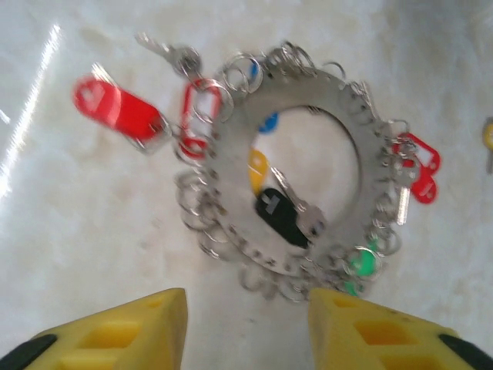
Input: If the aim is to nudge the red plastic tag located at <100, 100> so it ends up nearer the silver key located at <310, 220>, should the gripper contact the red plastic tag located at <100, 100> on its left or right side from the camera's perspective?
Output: left
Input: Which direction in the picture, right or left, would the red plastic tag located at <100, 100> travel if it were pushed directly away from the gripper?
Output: left
